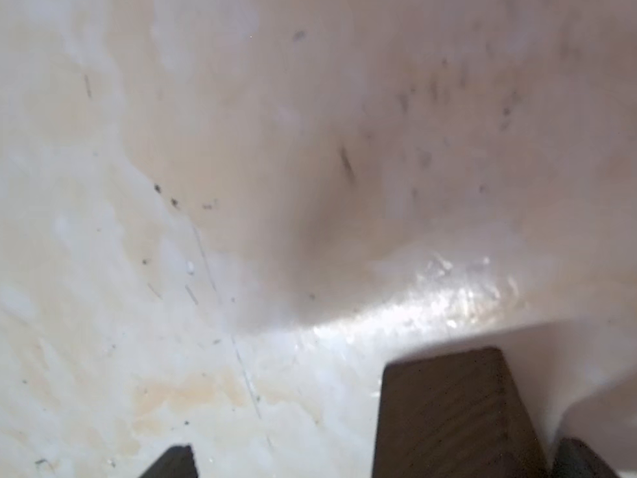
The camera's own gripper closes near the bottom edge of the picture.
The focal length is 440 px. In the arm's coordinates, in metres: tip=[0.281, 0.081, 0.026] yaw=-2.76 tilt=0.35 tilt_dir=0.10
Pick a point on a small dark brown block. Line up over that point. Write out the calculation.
Small dark brown block: at (458, 452)
Spot straight below the gripper: (364, 474)
Error right in the image: about 0.019 m
Error up in the image: about 0.012 m
Image right, in the arm's axes = (cos(yaw), sin(yaw)) = (cos(-2.76), sin(-2.76)) = (-0.928, -0.372)
Image up, in the arm's axes = (-sin(yaw), cos(yaw)) = (0.372, -0.928)
Move = error right * image right + error up * image up = 0.019 * (-0.928, -0.372) + 0.012 * (0.372, -0.928) = (-0.013, -0.018) m
New position = tip + move = (0.281, 0.081) + (-0.013, -0.018) = (0.268, 0.063) m
Distance to move = sqrt((-0.013)^2 + (-0.018)^2) = 0.022 m
Lined up before moving (within 0.02 m)? 0.022 >= 0.02, so no
